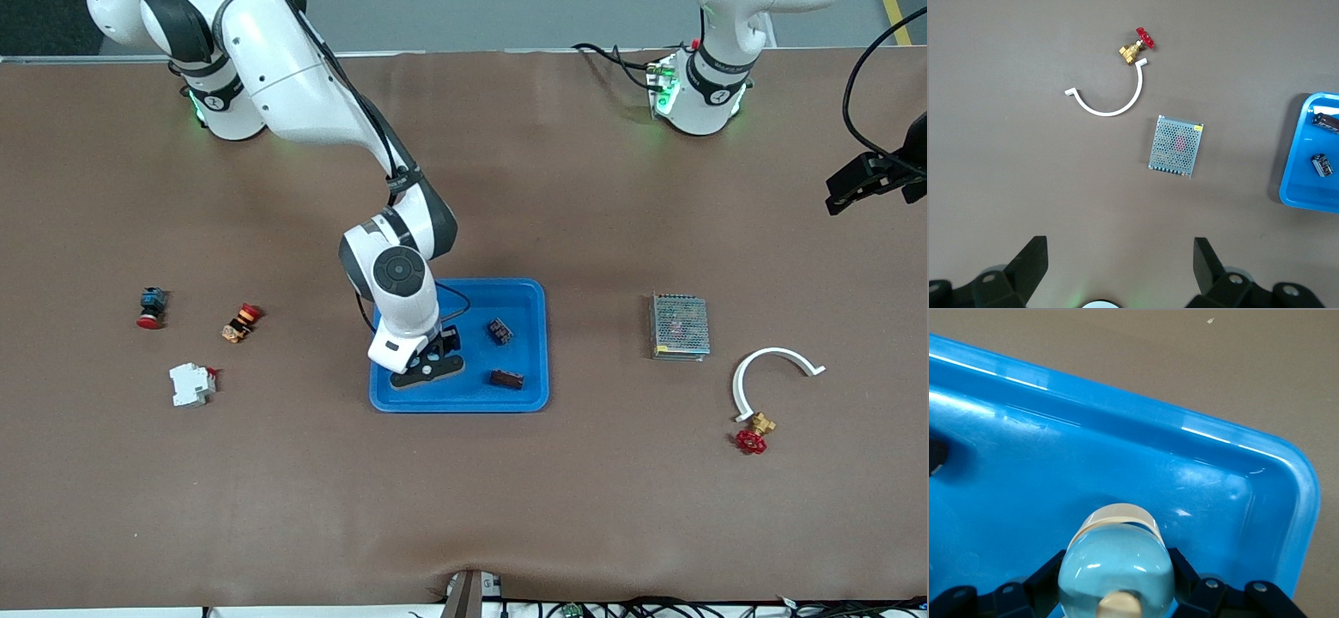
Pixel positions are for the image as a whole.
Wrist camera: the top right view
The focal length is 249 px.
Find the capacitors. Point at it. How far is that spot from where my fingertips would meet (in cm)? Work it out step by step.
Where the fingertips would meet: at (1120, 250), depth: about 16.4 cm
Capacitors: at (1323, 164), depth: about 56.7 cm
Ahead = object depth - fingertip depth = 56.7 - 16.4 = 40.3 cm
Right of the fingertips: about 44.2 cm
Down from the fingertips: about -4.6 cm
Straight-line distance = sqrt(ahead^2 + right^2 + down^2) = sqrt(40.3^2 + 44.2^2 + (-4.6)^2) = 60.0 cm
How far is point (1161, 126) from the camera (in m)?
0.56
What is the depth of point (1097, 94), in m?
0.58
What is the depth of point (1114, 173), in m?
0.62
